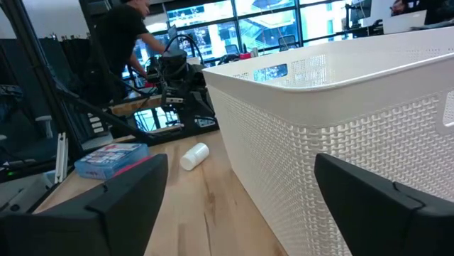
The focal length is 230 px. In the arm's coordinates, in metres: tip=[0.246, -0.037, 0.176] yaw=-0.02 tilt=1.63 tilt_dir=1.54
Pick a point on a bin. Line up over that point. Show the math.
Bin: at (340, 107)
Going straight down, the gripper lands: below the picture
Gap right in the picture ≈ 0.060 m
Gap up in the picture ≈ 0.034 m
Picture right, in the arm's axes = (cos(yaw), sin(yaw)) = (cos(-0.02), sin(-0.02)) = (1.000, -0.020)
Picture up, in the arm's axes = (-sin(yaw), cos(yaw)) = (0.020, 1.000)
Move = gap right × picture right + gap up × picture up = 0.060 × (1.000, -0.020) + 0.034 × (0.020, 1.000) = (0.061, 0.033) m
Goal = tip + move = (0.246, -0.037) + (0.061, 0.033) = (0.307, -0.004) m
Distance to move = √(0.061² + 0.033²) = 0.069 m
Lined up before moving (within 0.02 m)? 0.069 ≥ 0.02, so no
